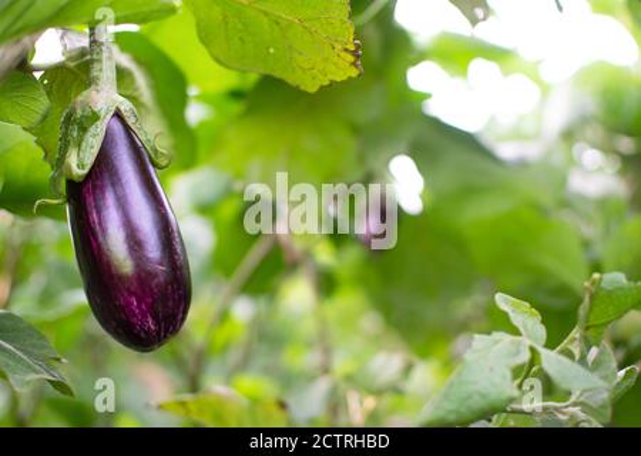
<question>the depth at the green calyx? Roughly is fine.</question>
<answer>Roughly 93 cm</answer>
<question>How far is the spot at pixel [97, 215] from me, looking through this camera? Roughly is fine.</question>
<answer>Roughly 92 cm</answer>
<question>How far from the camera would you say the purple eggplant at [130, 245] is? Roughly is fine.</question>
<answer>Roughly 92 cm</answer>
<question>how far away is the spot at pixel [98, 127] from the camera in this shot
Roughly is fine.</question>
<answer>Roughly 92 cm</answer>
<question>What distance separates the spot at pixel [84, 258] from the camera? Roughly is fine.</question>
<answer>Roughly 93 cm</answer>
<question>How far into the scene is the spot at pixel [49, 77], counting from the camera? Roughly is fine.</question>
<answer>Roughly 100 cm</answer>
